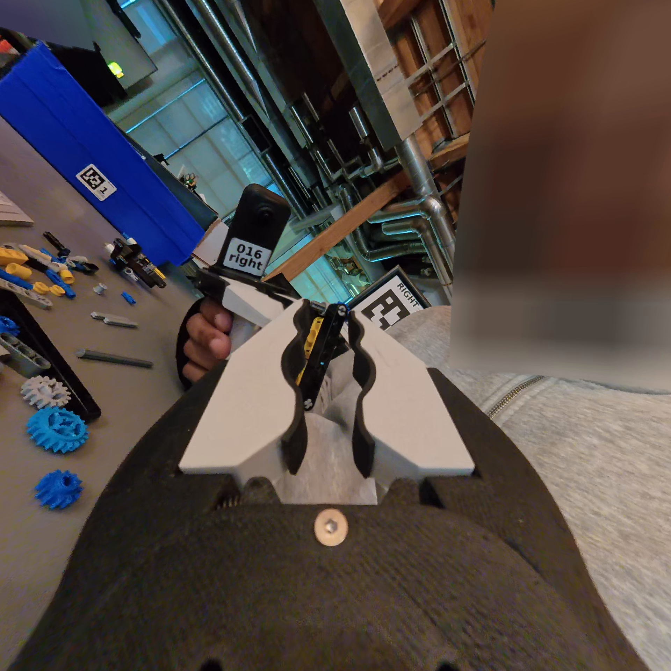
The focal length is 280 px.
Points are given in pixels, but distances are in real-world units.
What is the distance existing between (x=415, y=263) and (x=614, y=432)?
4.023 metres

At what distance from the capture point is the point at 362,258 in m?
4.512

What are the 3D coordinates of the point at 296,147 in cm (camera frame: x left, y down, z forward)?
(66.1, -319.4, 477.7)

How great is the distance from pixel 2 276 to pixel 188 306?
1.075 ft

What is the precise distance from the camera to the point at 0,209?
205mm

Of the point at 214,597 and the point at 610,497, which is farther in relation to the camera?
the point at 610,497

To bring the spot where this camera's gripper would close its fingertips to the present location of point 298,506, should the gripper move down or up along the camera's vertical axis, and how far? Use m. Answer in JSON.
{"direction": "down", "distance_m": 0.046}

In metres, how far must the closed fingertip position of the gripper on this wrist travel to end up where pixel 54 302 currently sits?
0.191

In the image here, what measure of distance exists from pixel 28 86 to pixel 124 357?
0.444 metres

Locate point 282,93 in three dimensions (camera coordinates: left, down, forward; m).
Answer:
(0.732, -3.339, 3.890)

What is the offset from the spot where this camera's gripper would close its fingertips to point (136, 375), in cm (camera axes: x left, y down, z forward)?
(14.6, 4.4, 5.4)

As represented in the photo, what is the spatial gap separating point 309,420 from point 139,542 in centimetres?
21.8

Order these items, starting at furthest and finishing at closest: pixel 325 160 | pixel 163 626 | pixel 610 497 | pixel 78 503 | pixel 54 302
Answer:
pixel 325 160
pixel 54 302
pixel 610 497
pixel 78 503
pixel 163 626

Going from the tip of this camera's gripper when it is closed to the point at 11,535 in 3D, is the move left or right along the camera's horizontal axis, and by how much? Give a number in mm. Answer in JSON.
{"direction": "left", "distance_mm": 102}

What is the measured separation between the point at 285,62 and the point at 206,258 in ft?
15.795

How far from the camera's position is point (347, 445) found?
262 millimetres

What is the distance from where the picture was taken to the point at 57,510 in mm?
104

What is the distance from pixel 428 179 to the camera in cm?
271.1

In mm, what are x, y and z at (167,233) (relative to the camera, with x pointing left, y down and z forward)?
(274, -166, 458)

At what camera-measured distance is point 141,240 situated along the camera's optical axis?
1.490ft

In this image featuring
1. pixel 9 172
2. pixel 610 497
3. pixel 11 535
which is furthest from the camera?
pixel 9 172

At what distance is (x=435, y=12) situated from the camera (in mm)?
2372

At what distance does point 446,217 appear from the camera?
2.613 meters

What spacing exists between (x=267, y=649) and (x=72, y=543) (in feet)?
0.361

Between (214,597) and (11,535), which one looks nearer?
(214,597)

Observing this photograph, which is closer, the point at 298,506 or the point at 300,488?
the point at 298,506

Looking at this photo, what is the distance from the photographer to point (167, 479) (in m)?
0.061
